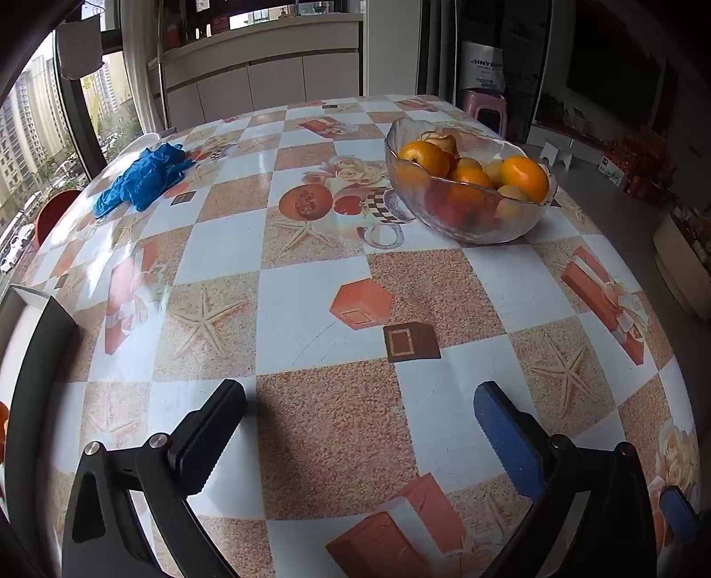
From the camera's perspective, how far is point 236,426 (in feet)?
0.312

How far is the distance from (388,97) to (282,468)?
0.579 m

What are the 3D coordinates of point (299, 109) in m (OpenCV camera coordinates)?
(-0.102, -0.335, 0.378)

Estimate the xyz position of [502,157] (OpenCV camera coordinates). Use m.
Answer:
(0.118, -0.119, 0.178)

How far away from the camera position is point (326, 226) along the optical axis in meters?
0.177

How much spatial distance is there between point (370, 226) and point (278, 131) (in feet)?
0.816

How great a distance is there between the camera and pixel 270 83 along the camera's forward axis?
101.3 centimetres

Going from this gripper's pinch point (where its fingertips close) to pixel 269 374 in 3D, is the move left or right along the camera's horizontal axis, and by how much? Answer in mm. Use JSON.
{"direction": "left", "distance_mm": 40}

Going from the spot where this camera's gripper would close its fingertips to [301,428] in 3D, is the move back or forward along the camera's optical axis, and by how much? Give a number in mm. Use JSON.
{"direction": "back", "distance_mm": 27}

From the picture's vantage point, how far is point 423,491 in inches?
3.44

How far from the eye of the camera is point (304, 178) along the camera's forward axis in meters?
0.219

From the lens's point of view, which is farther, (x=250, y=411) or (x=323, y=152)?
(x=323, y=152)

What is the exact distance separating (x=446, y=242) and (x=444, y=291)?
4.2cm

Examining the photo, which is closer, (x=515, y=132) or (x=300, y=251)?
(x=300, y=251)

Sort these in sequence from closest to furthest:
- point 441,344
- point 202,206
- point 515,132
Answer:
1. point 441,344
2. point 202,206
3. point 515,132

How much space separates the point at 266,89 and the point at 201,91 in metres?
0.363

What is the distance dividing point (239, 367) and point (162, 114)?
5.394ft

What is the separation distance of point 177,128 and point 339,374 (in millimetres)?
1646

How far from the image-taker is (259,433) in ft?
0.331

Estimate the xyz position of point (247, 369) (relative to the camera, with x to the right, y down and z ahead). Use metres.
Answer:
(-0.052, 0.031, 0.118)

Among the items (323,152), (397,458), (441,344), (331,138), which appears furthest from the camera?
(331,138)

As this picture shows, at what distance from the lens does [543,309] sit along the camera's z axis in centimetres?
13.7

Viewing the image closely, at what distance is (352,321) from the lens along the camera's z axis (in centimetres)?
13.4

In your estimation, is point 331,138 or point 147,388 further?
point 331,138

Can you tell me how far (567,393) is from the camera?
4.19 inches

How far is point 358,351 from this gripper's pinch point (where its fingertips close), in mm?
14

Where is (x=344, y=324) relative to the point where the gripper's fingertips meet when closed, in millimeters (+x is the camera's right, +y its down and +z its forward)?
(-7, -25, 3)
